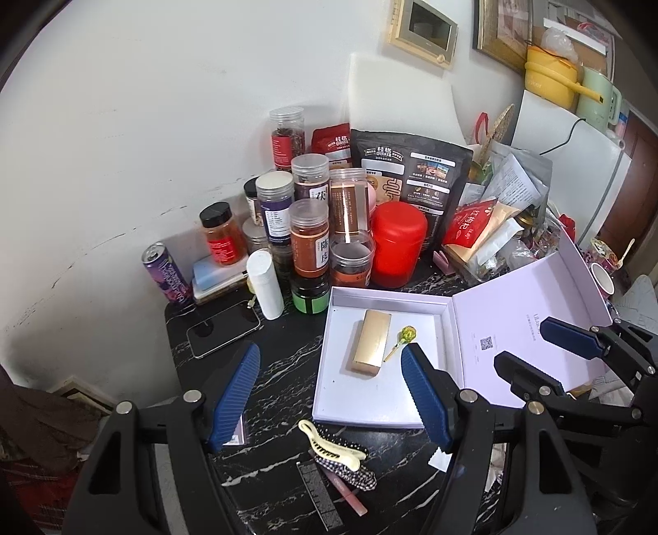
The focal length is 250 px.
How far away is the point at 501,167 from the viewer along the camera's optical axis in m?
0.49

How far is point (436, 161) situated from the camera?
39.8 centimetres

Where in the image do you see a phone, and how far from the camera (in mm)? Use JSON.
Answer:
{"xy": [224, 333], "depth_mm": 430}

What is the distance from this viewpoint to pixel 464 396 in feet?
0.24

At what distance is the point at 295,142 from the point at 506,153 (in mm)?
532

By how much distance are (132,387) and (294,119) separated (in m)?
0.87

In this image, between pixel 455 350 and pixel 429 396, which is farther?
pixel 455 350

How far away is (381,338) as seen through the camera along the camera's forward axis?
385 mm

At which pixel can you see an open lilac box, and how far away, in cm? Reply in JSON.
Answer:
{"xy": [383, 395], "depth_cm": 35.9}

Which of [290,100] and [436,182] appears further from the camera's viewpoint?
[436,182]

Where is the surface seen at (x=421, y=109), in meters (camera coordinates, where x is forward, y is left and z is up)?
(0.464, -0.219, 0.393)

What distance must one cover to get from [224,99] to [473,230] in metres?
0.51

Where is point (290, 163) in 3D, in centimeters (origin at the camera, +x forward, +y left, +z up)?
(39.3, 6.4, 19.3)

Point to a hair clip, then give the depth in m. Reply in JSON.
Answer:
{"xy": [329, 445], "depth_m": 0.281}

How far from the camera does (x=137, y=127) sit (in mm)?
250

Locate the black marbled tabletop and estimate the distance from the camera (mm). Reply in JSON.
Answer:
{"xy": [284, 358], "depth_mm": 406}

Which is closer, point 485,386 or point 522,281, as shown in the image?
point 485,386

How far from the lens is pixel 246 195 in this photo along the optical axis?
1.359 ft

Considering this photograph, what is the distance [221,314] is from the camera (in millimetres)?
457

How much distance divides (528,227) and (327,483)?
69.3 cm

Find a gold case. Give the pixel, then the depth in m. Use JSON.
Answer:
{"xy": [370, 348], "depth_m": 0.373}

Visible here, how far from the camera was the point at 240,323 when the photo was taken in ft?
1.46
